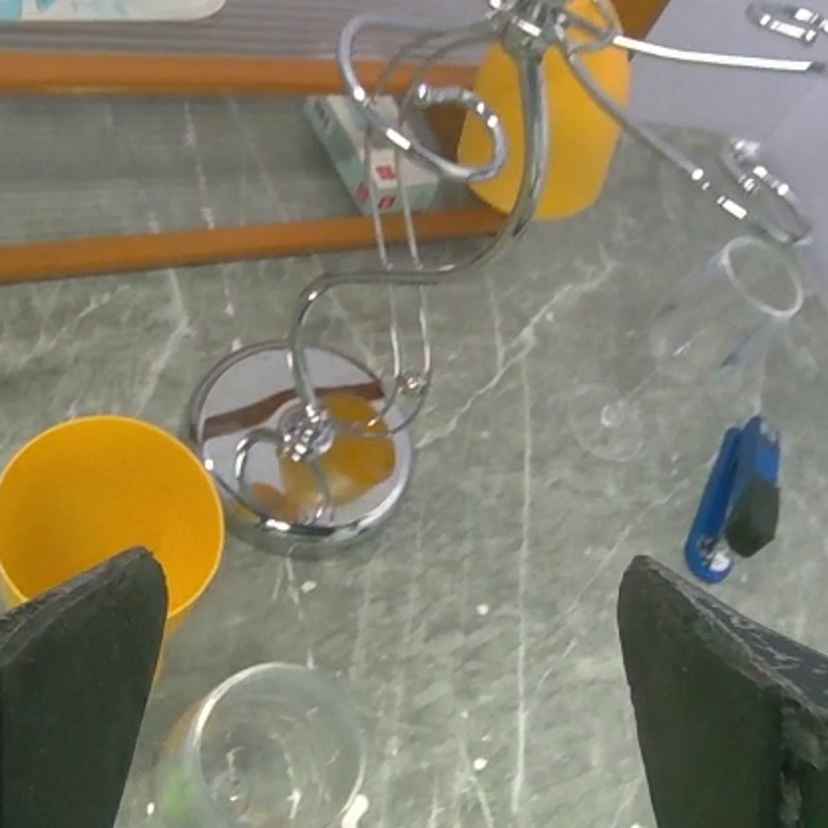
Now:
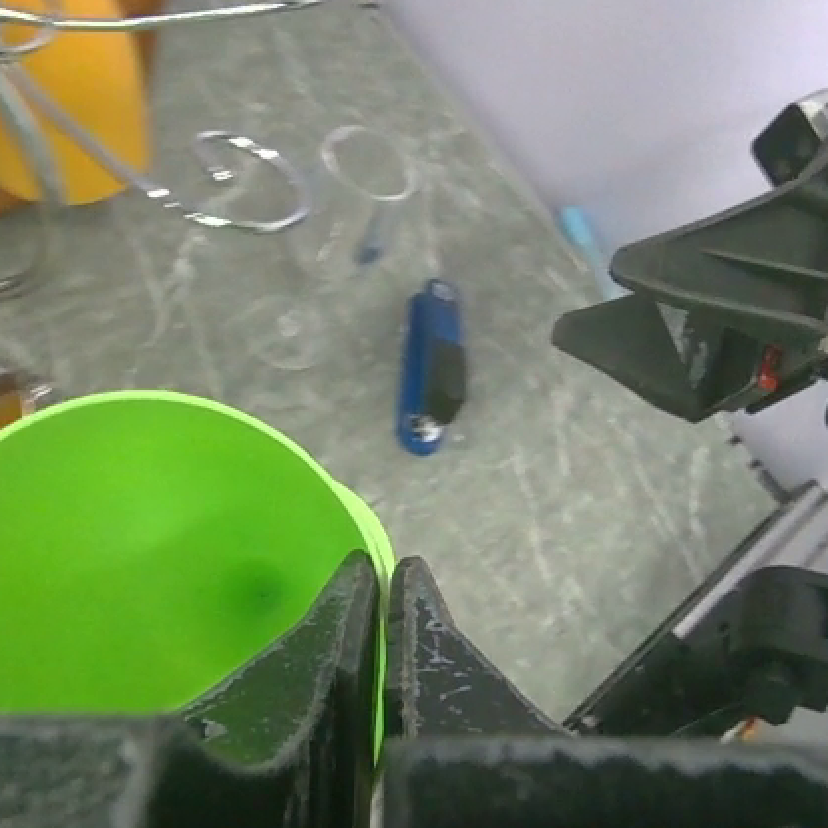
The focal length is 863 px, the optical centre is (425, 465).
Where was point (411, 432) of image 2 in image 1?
[699, 555]
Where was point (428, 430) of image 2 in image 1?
[718, 559]
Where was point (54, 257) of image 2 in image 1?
[423, 292]
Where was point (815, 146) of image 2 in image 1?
out of view
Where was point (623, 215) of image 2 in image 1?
out of view
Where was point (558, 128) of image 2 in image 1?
out of view
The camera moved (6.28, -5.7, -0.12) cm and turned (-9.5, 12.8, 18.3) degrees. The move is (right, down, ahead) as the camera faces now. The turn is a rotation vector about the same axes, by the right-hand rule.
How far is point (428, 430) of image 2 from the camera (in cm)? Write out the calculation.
In image 1: (718, 559)
Lens distortion: small
Corrected for the turn = (718, 559) rotated by (9.5, -12.8, -18.3) degrees = (510, 354)
Disparity in x = 510 - 428 = 82 px
Pixels from centre = 510 - 425 = 85 px
Depth = (focal length · move right - pixels from centre · move ahead) / disparity = (863 · 6.28 - 85 · (-0.12)) / 82 = (5419.64 - (-10.2)) / 82 = 5429.84 / 82 = 66.2 cm
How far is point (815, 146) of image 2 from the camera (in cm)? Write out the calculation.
In image 1: out of view, so can't triangulate
Depth ≈ 39.0 cm
